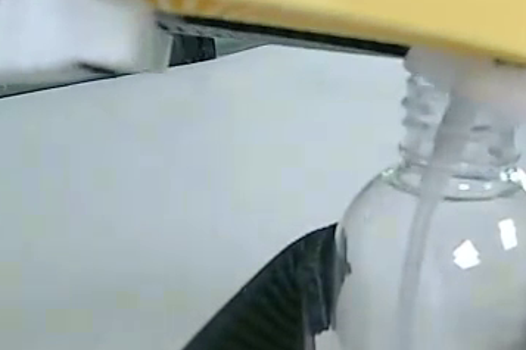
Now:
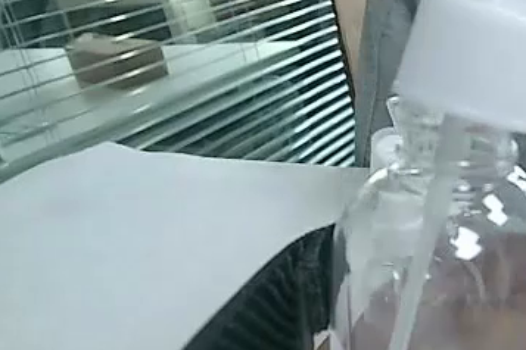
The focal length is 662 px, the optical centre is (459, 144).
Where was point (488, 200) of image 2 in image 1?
moved
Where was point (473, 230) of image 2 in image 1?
moved
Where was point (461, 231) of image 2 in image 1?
moved
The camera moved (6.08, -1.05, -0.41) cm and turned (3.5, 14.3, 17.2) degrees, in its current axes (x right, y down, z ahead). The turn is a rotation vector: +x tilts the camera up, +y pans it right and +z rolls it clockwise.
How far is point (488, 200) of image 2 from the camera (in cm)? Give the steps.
Same point in image 1: it moved, so can't triangulate
Depth by eye ≈ 11.0 cm
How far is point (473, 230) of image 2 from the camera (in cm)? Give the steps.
Same point in image 1: it moved, so can't triangulate
Depth by eye ≈ 10.9 cm
